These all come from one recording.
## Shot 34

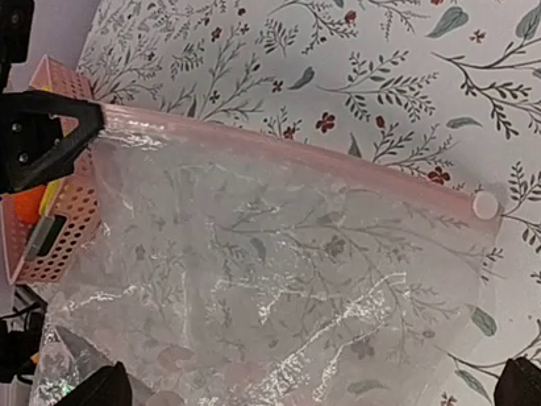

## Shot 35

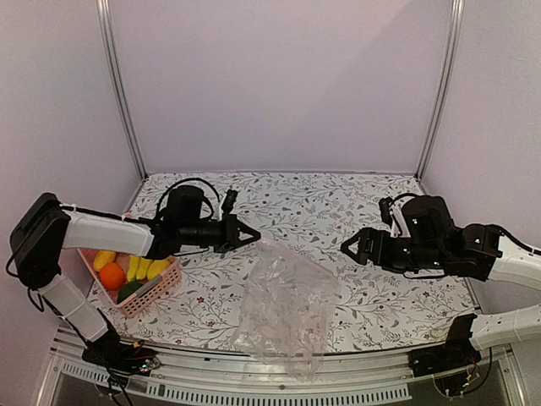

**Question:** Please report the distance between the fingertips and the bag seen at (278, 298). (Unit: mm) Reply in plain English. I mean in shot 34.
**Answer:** Distance from the fingertips to the bag seen at (278, 298): 243 millimeters.

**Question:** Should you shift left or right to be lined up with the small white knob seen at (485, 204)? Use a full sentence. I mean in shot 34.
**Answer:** The small white knob seen at (485, 204) lies to the gripper's right.

